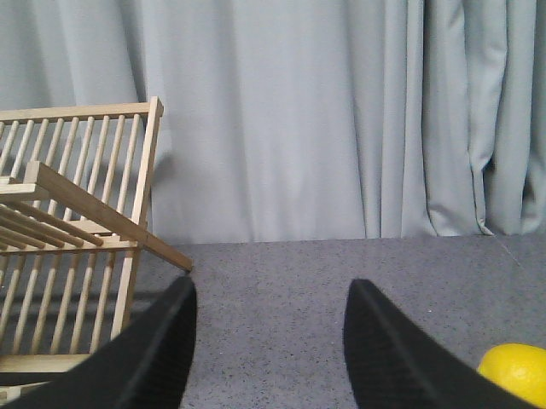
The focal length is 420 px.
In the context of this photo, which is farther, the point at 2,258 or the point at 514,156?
the point at 514,156

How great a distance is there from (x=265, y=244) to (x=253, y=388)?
309mm

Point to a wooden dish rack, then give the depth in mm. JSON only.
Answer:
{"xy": [72, 238], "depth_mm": 448}

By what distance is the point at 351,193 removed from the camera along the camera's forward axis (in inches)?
27.82

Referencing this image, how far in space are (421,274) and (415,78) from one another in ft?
0.94

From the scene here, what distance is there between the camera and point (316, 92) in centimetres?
64.1

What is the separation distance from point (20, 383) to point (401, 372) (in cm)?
50.4

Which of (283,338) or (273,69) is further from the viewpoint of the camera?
(273,69)

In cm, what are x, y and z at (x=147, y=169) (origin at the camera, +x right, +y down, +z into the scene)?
(-16.0, -2.3, 53.3)

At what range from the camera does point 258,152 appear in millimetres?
716

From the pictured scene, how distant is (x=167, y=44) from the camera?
2.072 ft

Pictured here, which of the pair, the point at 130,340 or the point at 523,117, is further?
the point at 523,117

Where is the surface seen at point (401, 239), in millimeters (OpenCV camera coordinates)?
(218, 88, 721)

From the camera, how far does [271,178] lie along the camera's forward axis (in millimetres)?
727

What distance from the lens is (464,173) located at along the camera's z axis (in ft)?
2.16

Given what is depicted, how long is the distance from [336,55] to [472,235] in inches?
14.87

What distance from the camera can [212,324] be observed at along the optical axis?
1.809ft

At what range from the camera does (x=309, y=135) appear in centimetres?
67.3
